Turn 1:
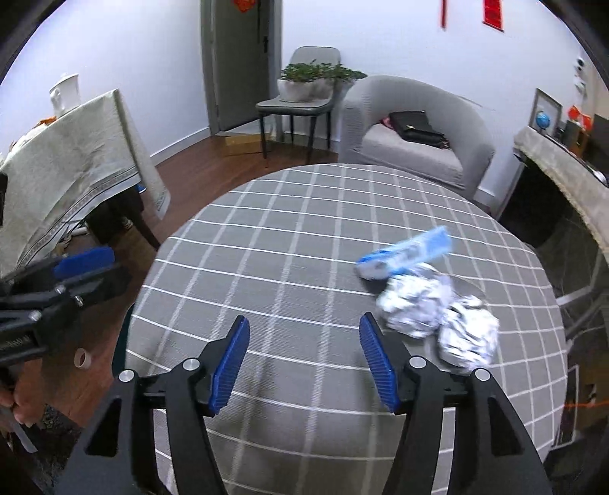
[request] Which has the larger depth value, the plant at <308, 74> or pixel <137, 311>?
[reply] Farther: the plant at <308, 74>
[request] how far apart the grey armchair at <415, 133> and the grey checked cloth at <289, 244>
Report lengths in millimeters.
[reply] That's roughly 1074 millimeters.
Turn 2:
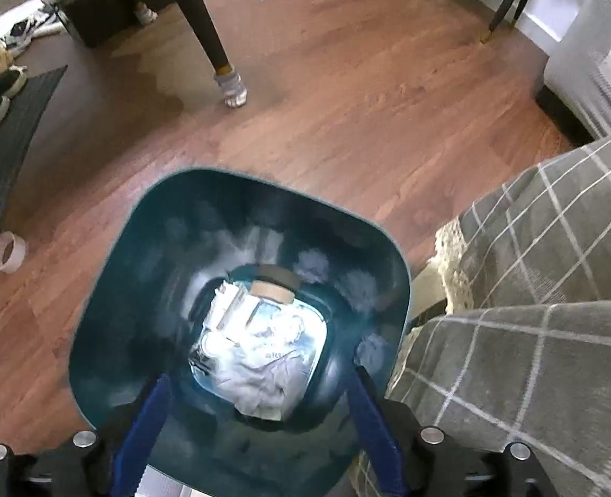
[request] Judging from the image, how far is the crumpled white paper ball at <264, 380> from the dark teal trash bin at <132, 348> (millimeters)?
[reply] Best guess: 195 millimeters.
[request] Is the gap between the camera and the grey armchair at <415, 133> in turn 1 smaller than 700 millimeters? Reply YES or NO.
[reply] NO
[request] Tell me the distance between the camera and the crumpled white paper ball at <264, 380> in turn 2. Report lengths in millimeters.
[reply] 418 millimeters from the camera.
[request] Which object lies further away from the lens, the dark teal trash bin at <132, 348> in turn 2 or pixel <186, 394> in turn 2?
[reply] Pixel <186, 394> in turn 2 is deeper.
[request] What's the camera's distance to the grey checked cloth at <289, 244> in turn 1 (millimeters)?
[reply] Looks like 228 millimeters.
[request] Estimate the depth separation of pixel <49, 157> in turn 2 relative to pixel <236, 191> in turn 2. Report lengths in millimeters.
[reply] 300 millimeters, approximately.
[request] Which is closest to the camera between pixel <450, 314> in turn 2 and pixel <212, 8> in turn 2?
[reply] Pixel <450, 314> in turn 2 sits closer.
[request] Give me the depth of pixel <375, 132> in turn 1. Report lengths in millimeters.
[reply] Its depth is about 982 millimeters.
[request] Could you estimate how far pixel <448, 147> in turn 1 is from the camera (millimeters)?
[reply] Approximately 951 millimeters.
